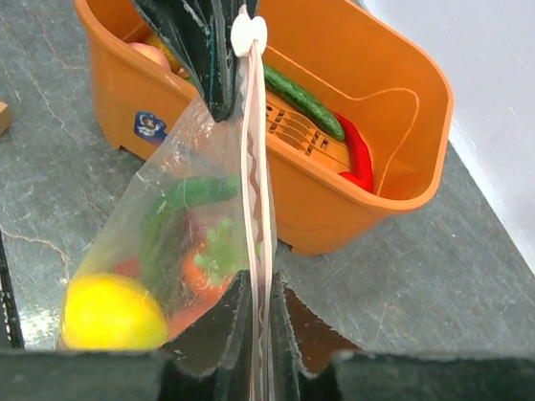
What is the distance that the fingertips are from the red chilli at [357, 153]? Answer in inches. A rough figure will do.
Something like 18 in.
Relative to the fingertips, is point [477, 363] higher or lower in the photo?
In the photo, point [477, 363] appears lower than the fingertips.
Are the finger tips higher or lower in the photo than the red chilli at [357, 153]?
The finger tips are lower in the photo.
